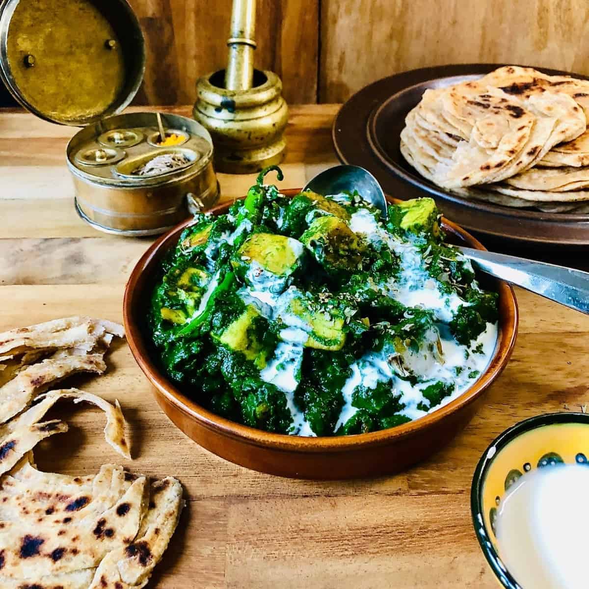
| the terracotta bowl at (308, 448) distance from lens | 39.3 cm. |
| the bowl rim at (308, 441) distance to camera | 39.1 cm. |
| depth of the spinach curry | 42.1 cm. |
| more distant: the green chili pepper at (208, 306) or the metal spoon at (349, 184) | The metal spoon. |
